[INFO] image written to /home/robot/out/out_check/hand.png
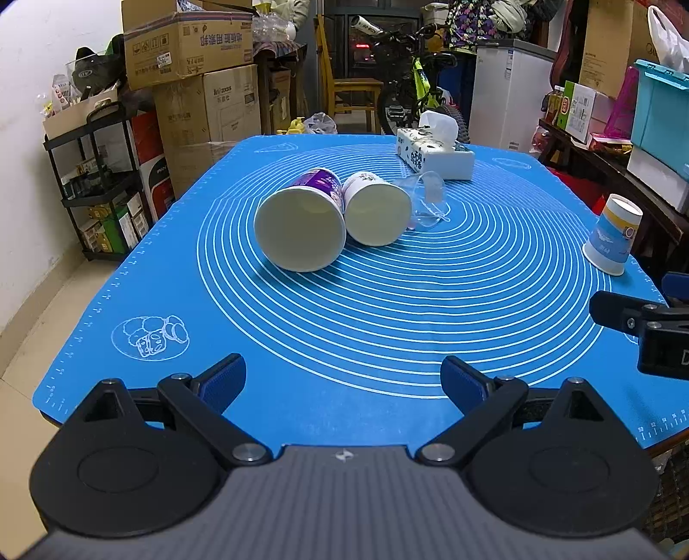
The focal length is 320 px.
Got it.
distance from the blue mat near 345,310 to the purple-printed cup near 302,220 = 8.4 cm
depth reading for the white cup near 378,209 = 30.6 cm
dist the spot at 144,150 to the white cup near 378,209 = 109.3 cm
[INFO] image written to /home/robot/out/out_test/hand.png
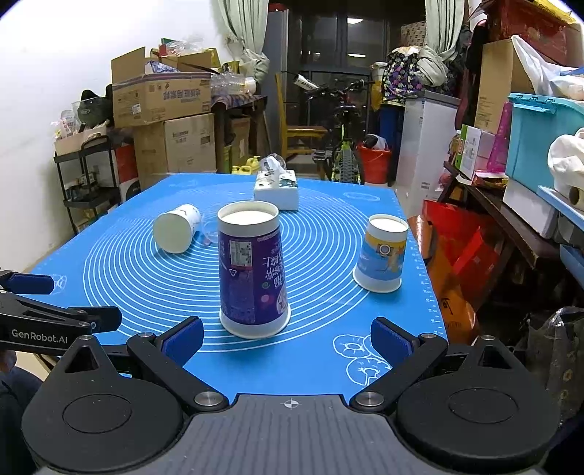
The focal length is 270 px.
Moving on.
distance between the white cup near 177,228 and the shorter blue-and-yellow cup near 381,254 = 29.5 cm
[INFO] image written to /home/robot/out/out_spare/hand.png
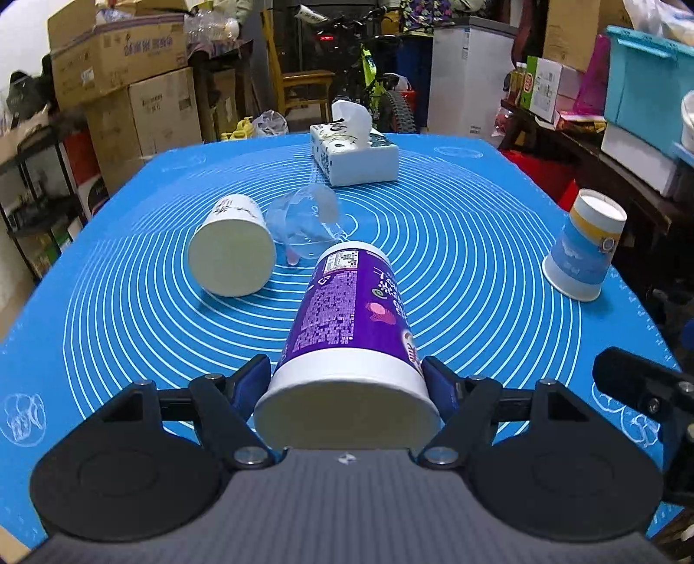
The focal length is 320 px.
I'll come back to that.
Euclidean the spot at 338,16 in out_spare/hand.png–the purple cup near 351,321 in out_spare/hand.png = 148.6 cm
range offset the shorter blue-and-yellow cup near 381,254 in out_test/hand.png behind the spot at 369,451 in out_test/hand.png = 27.8 cm
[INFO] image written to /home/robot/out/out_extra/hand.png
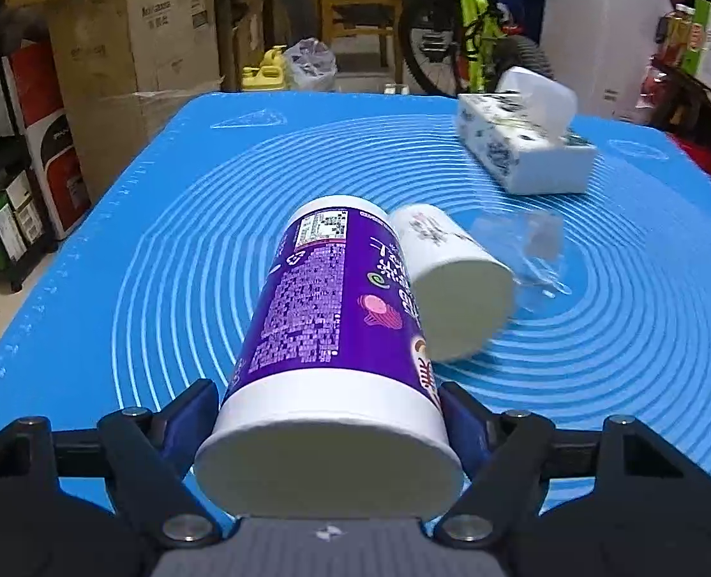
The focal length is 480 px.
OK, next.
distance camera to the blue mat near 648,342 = 27.2 cm
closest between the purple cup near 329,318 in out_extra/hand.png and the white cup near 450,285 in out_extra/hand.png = the purple cup
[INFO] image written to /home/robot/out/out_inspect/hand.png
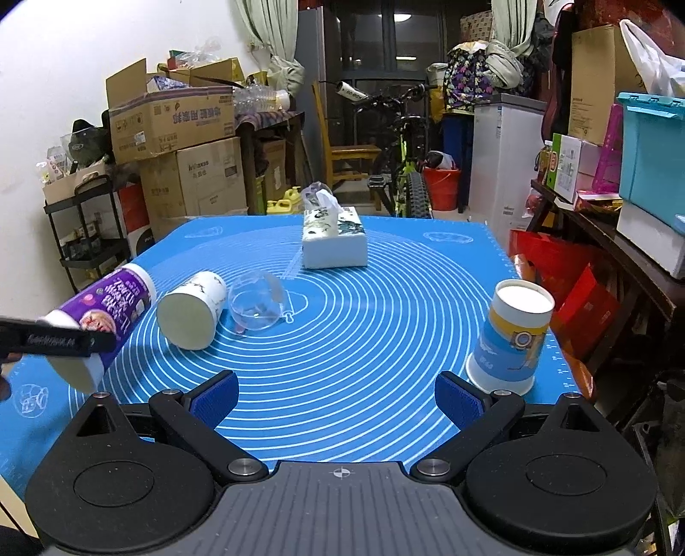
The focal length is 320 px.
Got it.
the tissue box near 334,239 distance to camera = 43.0 cm
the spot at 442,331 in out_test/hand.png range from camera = 27.9 cm
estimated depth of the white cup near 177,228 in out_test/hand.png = 39.1 cm
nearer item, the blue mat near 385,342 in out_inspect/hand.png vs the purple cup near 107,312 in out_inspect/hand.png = the purple cup
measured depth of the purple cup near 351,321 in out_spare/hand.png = 12.9 cm
